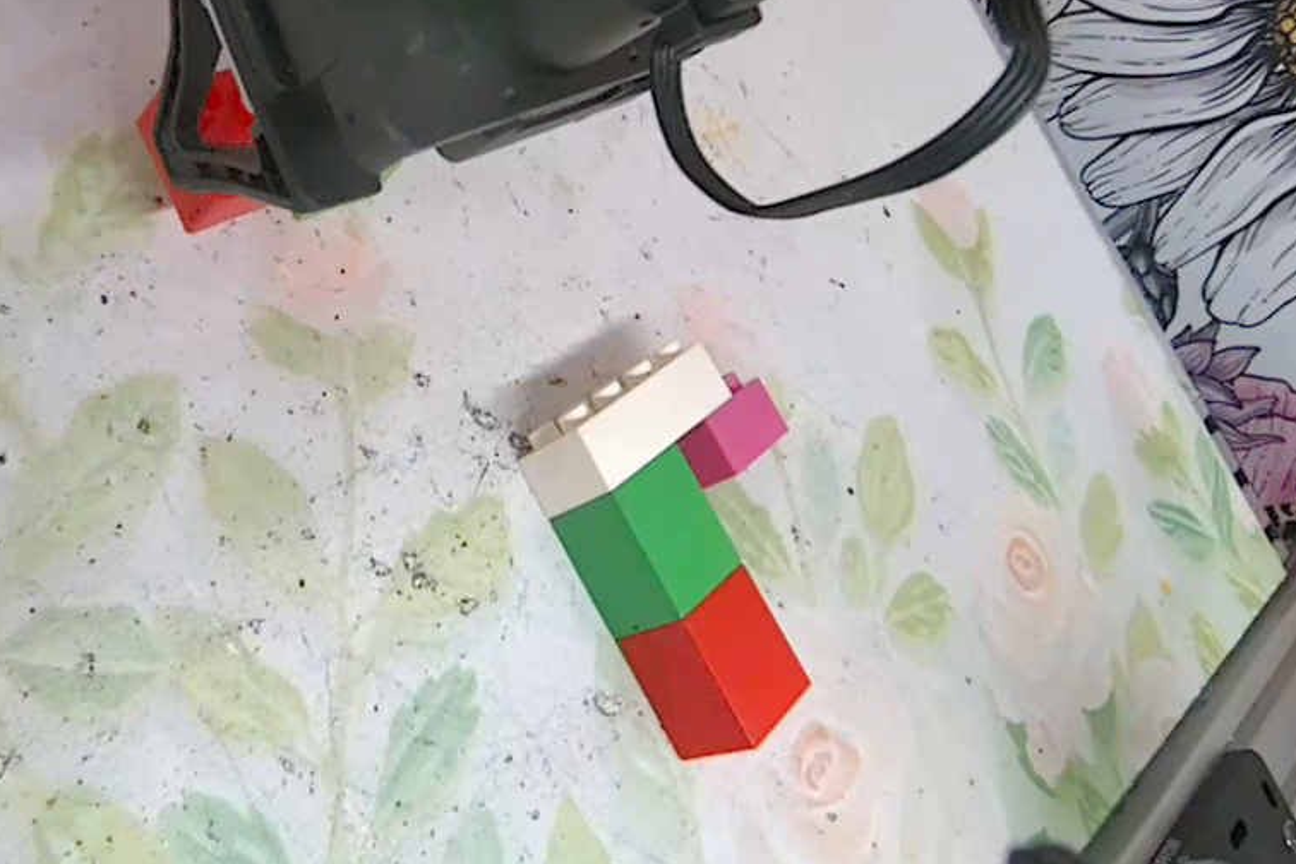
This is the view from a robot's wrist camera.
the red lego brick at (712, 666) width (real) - 4.3cm
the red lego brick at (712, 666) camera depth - 32.4cm
